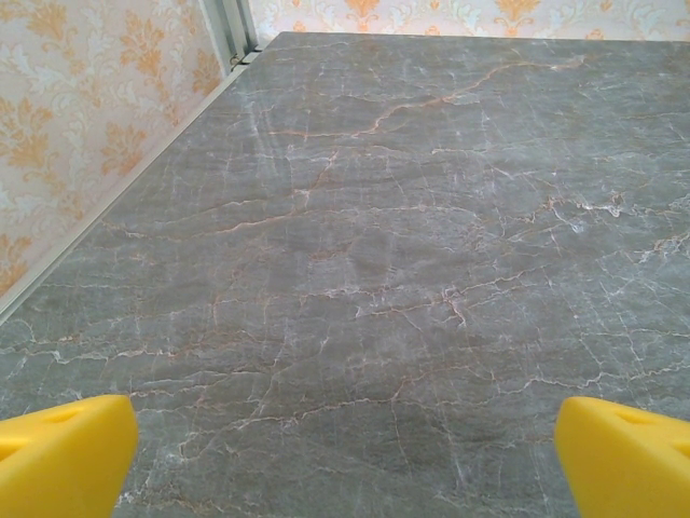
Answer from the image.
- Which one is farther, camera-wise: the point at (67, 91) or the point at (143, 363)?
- The point at (67, 91).
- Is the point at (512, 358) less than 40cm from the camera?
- Yes.
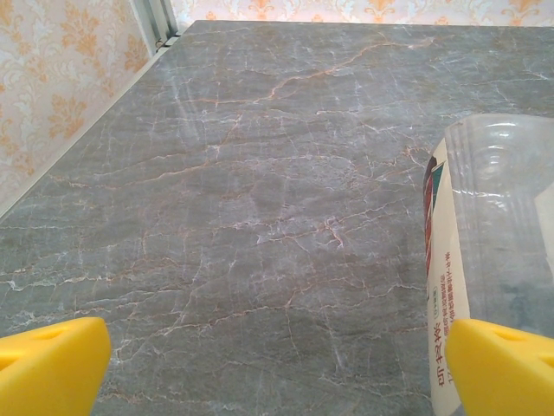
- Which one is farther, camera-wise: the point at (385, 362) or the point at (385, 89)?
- The point at (385, 89).
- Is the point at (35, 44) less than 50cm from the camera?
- Yes.
